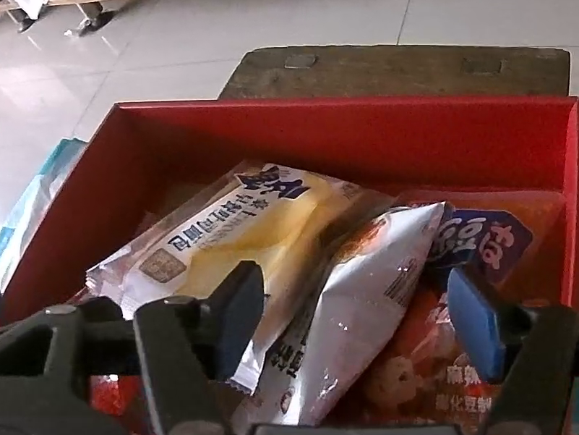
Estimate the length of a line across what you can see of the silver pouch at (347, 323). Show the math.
Actual size ≈ 3.3 cm
Endpoints: (316, 301), (382, 348)
Apparent size = √((382 - 316)² + (348 - 301)²) = 81 px
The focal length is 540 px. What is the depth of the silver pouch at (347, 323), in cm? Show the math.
Depth = focal length · actual size / apparent size = 540 · 3.3 / 81 = 22.0 cm
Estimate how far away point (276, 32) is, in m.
0.869
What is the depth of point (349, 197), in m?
0.272
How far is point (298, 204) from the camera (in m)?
0.269
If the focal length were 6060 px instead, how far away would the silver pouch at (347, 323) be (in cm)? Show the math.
Depth = focal length · actual size / apparent size = 6060 · 3.3 / 81 = 246.9 cm
